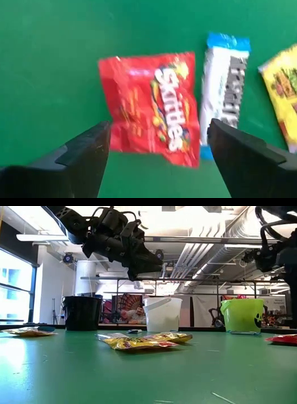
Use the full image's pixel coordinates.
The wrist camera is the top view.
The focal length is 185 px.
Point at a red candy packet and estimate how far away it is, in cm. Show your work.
Pixel: (149, 107)
Edge pixels: (146, 56), (152, 152)
Span in pixels = √((152 - 146)² + (152 - 56)²) = 96 px
True span ≈ 6.8 cm
Distance = focal length × true span / span in pixels = 185 × 6.8 / 96 = 13.1 cm
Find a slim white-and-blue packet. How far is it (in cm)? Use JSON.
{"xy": [225, 87], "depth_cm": 13.2}
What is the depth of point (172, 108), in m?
0.13
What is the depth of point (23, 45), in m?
0.13
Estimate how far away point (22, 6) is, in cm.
13.0
